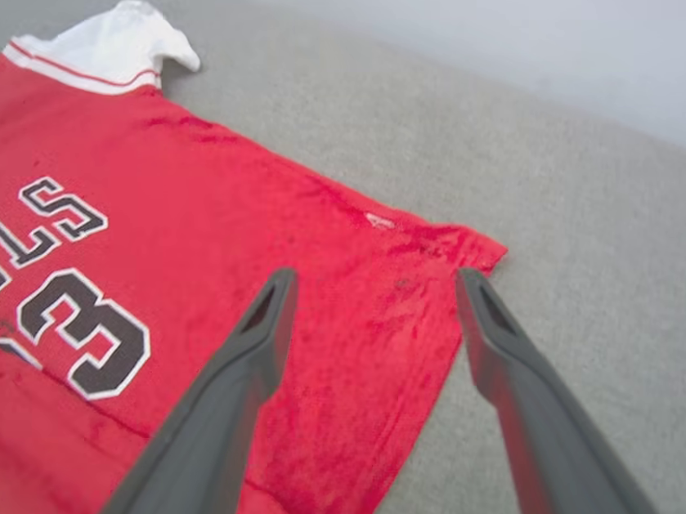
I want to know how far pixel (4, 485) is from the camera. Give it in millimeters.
198 millimeters
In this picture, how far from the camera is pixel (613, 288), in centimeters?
23.0 centimeters
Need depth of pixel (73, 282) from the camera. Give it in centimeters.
24.1 centimeters
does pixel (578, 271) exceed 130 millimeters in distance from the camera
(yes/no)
yes
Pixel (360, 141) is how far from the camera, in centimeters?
29.5 centimeters
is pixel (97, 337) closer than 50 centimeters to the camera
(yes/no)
yes
